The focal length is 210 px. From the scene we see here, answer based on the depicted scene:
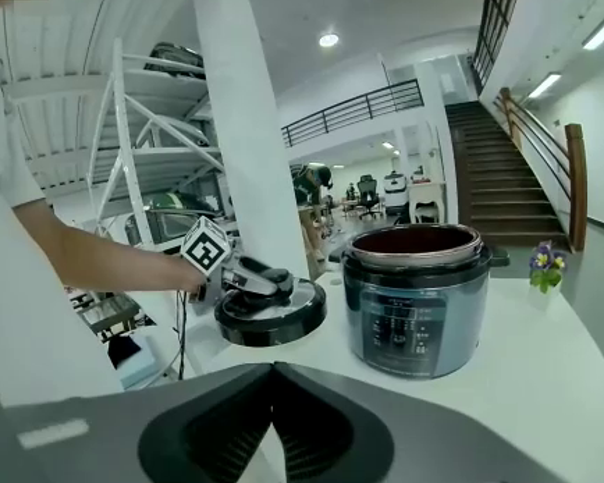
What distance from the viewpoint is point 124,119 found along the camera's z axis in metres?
0.622

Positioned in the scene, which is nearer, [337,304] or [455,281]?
[455,281]

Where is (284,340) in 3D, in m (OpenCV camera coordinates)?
(-0.028, 0.169, 0.335)

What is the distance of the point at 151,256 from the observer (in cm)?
33.3

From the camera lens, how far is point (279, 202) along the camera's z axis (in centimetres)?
105.6

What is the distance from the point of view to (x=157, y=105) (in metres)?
1.015

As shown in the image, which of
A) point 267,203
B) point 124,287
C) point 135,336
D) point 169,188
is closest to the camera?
point 124,287

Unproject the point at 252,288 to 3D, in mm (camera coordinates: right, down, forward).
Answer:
(-91, 88, 376)

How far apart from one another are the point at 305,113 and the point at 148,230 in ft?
23.751

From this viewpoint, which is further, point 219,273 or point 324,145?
point 324,145

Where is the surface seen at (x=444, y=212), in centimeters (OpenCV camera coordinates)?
(171.2, -37.3, 232.8)

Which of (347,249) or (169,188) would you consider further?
(169,188)

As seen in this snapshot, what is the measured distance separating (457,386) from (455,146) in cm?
249.7

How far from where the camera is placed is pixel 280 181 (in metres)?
1.060

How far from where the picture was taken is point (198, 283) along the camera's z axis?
1.196ft

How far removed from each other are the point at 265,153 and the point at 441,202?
2.273 metres

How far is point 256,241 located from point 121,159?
71.1 cm

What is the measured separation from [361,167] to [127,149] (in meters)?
7.479

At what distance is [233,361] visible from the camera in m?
0.422

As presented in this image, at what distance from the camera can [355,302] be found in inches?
12.32

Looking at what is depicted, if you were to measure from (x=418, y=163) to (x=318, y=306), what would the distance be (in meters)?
6.728

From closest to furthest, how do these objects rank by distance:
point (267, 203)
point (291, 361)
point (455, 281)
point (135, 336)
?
point (455, 281)
point (291, 361)
point (135, 336)
point (267, 203)

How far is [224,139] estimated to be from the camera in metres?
0.952
